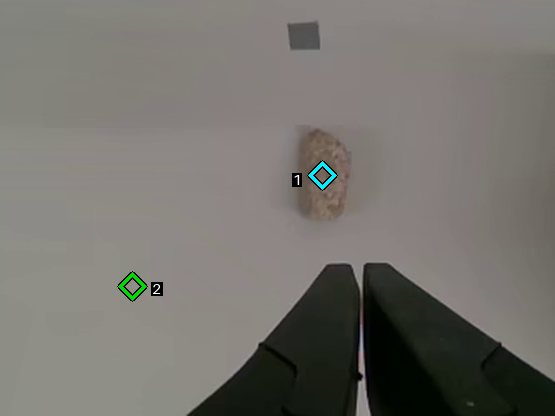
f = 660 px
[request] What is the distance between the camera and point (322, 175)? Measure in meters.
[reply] 0.415 m.
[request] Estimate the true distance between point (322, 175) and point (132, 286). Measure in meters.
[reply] 0.141 m.
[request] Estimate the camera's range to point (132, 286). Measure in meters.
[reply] 0.423 m.
